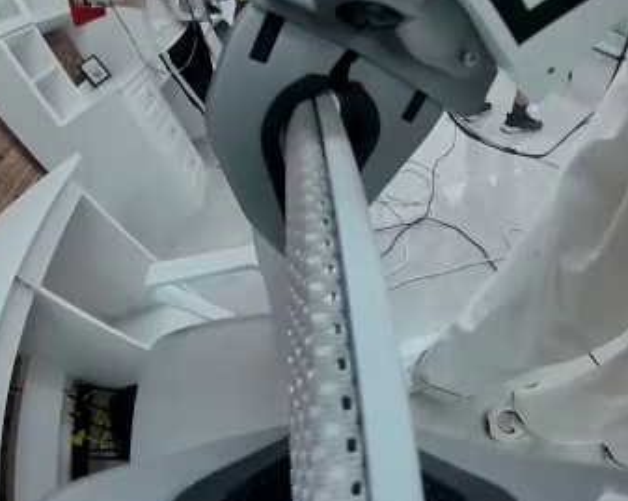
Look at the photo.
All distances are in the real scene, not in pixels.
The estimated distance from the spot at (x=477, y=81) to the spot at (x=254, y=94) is 9 cm.
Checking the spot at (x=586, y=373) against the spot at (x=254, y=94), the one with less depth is the spot at (x=254, y=94).
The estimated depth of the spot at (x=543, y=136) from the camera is 130 cm.
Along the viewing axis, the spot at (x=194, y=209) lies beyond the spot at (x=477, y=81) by 147 cm.
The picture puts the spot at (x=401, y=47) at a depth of 9 cm.
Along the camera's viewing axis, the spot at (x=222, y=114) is 10 cm out.
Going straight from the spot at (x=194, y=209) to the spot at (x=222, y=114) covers 162 cm.
